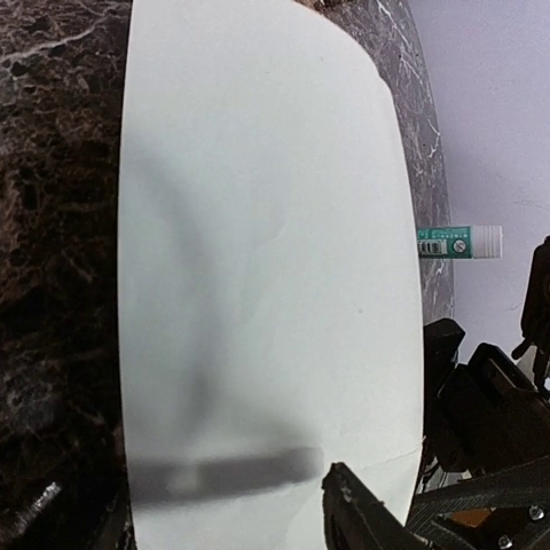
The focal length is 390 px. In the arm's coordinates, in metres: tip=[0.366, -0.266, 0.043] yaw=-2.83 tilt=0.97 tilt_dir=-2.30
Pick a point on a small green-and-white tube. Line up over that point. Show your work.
Small green-and-white tube: at (470, 241)
Spot straight below the gripper: (188, 468)
Error right in the picture ≈ 0.218 m
Error up in the picture ≈ 0.077 m
Picture right, in the arm's axes = (cos(yaw), sin(yaw)) = (cos(-2.83), sin(-2.83)) = (-0.952, -0.307)
Picture up, in the arm's axes = (-sin(yaw), cos(yaw)) = (0.307, -0.952)
Move = error right × picture right + error up × picture up = 0.218 × (-0.952, -0.307) + 0.077 × (0.307, -0.952) = (-0.184, -0.140) m
New position = tip + move = (0.366, -0.266) + (-0.184, -0.140) = (0.182, -0.406) m
Distance to move = √((-0.184)² + (-0.140)²) = 0.231 m
Lined up already (within 0.02 m)? 0.231 ≥ 0.02, so no
